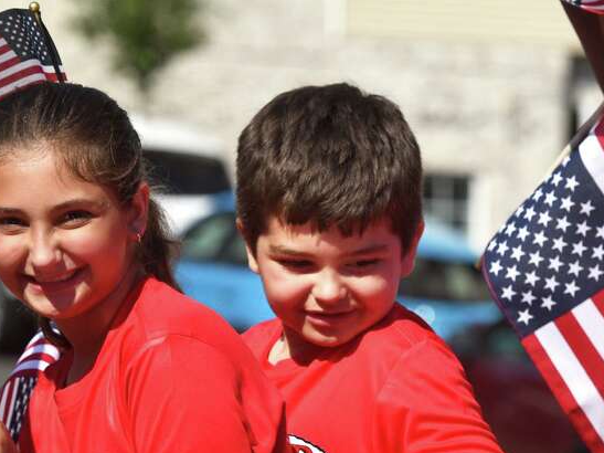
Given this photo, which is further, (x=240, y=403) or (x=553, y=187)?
(x=553, y=187)

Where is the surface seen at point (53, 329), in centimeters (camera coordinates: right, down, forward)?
(-44, 18, 682)

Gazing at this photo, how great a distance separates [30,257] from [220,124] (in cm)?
4012

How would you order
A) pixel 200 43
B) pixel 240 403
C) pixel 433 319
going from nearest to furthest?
pixel 240 403 < pixel 433 319 < pixel 200 43

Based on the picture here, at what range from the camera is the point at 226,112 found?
46.1 metres

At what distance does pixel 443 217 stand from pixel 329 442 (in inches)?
1583

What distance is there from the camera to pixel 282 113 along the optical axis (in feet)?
22.5

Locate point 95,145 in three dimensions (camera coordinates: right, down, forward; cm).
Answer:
(-33, -13, 613)

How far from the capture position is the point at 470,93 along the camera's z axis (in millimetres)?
46688

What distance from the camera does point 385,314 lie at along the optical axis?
6772mm

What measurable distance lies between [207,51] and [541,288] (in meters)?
38.1

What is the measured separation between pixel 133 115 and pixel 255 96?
3387 mm

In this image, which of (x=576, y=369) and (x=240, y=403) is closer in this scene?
(x=240, y=403)

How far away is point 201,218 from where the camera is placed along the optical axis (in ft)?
91.9

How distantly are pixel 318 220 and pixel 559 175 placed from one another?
143cm

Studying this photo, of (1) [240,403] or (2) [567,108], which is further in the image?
(2) [567,108]

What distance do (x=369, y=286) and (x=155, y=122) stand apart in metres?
34.2

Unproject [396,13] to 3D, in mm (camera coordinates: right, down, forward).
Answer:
(1136, -2543, 46293)

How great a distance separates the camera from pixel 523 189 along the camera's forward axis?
4770 centimetres

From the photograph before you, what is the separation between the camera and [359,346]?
672cm

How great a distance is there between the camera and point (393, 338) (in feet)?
21.9

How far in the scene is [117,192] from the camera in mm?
6184

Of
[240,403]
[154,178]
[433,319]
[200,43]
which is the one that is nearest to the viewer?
[240,403]
